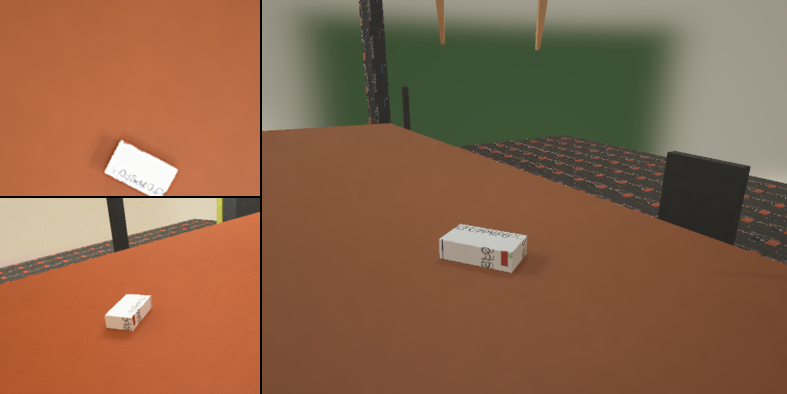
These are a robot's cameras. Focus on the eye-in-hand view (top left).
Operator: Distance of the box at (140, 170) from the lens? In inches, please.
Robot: 13.1 in
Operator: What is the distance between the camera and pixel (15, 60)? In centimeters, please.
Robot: 37.6 cm
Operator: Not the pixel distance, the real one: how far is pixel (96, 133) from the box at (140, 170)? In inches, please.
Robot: 3.7 in
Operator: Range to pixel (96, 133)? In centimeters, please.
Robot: 36.5 cm
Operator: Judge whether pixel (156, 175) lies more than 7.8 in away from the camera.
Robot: yes
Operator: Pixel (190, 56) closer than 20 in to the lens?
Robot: yes
